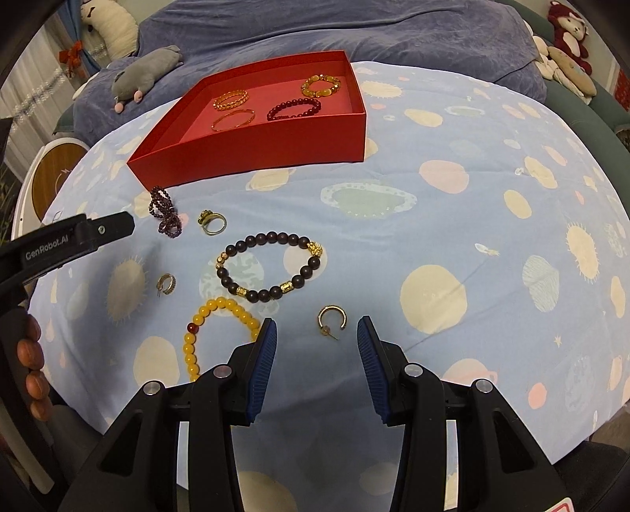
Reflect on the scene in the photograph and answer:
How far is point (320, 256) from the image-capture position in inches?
6.39

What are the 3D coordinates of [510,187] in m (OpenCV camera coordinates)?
(0.186, -0.075, 0.171)

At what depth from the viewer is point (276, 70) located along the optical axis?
0.295 m

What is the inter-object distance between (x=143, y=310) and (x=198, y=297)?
0.058 m

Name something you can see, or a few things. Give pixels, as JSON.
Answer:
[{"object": "yellow bead bracelet", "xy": [214, 327]}, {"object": "gold hoop earring", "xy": [332, 321]}]

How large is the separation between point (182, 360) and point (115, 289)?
0.115 m

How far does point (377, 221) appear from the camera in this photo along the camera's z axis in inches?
6.70

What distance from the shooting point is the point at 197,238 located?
18.5 cm

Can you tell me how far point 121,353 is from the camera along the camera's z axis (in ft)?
0.480

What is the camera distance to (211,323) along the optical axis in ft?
0.495

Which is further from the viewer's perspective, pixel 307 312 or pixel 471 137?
pixel 471 137

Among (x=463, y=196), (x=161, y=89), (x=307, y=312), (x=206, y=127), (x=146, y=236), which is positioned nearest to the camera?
(x=307, y=312)

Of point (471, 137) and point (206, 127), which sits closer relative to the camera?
point (471, 137)

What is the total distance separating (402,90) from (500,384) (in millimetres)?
363

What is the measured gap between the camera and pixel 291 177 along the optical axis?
200 millimetres

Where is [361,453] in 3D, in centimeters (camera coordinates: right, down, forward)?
(2.5, 10.5, 10.4)

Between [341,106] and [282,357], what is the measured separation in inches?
10.96

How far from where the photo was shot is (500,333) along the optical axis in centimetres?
12.1
